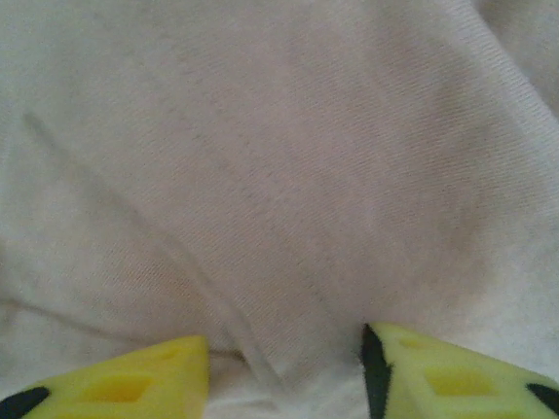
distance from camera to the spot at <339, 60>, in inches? 2.9 in.
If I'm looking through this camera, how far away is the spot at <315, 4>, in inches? 2.8 in.
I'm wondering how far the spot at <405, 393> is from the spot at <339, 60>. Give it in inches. 2.4 in.
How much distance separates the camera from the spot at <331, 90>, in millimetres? 76 mm.
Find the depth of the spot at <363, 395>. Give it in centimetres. 10.6 cm.
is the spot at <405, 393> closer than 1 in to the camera No.
